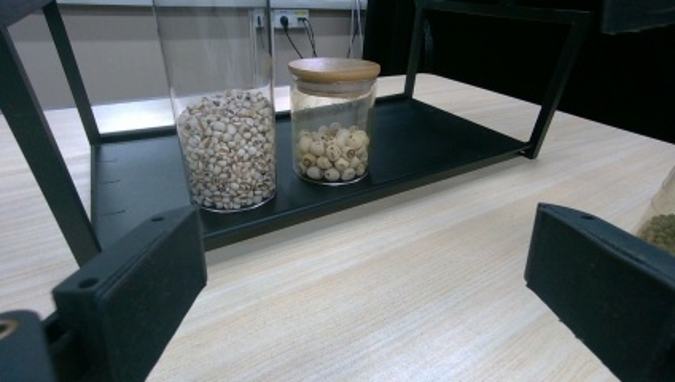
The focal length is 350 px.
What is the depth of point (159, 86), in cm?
162.4
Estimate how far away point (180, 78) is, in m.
0.201
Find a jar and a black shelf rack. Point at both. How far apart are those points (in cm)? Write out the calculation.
Jar: at (333, 81), depth ≈ 25.4 cm
Black shelf rack: at (139, 185), depth ≈ 27.2 cm
Gap across the image ≈ 17.2 cm
Depth gap = 27.2 − 25.4 = 1.8 cm
Straight-line distance = √(gap across the image² + depth gap²) = √(17.2² + 1.8²) = 17.3 cm
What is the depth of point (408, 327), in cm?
17.8
